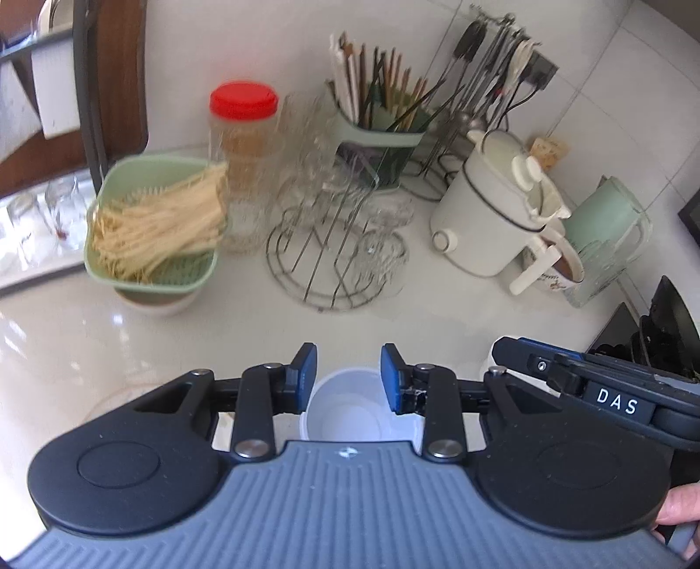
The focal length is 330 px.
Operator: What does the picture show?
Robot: A gripper with blue-tipped fingers is over a light kitchen counter holding a white bowl, a green basket, a wire rack, glasses and utensils.
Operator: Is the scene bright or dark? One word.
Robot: Bright
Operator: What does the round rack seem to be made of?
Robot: Metal wire
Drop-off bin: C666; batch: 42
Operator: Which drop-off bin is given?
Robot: C666
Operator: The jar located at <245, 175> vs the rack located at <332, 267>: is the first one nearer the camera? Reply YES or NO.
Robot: YES
